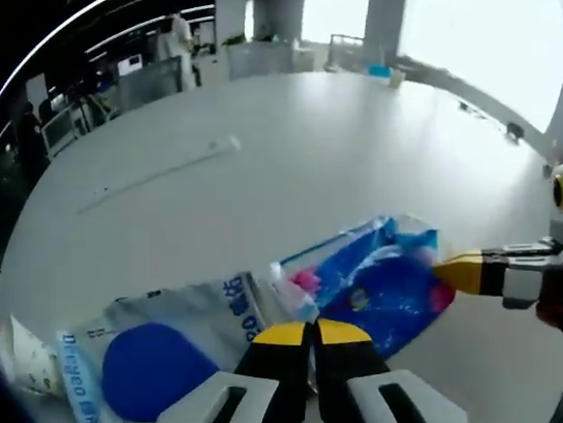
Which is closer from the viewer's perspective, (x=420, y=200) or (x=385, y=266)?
(x=385, y=266)

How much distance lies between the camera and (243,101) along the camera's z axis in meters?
0.49

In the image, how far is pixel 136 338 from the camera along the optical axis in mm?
117

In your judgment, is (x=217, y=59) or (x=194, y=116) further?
(x=217, y=59)

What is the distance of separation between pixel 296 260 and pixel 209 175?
0.17 m

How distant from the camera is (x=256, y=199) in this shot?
9.23 inches

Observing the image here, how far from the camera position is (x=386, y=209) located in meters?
0.22

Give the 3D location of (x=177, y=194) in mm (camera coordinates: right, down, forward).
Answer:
(-128, -22, 248)

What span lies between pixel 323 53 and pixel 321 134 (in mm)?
3549

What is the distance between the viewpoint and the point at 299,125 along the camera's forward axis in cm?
37.0

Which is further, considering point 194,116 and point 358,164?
point 194,116

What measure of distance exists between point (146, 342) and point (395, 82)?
1.06 m

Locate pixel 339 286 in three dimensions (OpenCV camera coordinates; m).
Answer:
(0.038, 0.051, 0.138)

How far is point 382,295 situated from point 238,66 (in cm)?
137.6

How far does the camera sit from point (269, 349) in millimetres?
79

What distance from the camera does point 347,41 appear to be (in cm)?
122.7

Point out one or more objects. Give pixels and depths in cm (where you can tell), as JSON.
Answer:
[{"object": "paper cup", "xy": [28, 359]}, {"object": "long white strip", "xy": [160, 170], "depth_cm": 29.3}, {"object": "blue tissue pack", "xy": [382, 289], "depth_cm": 14.0}, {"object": "white table", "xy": [294, 148], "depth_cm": 31.0}]

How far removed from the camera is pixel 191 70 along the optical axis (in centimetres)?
206.9
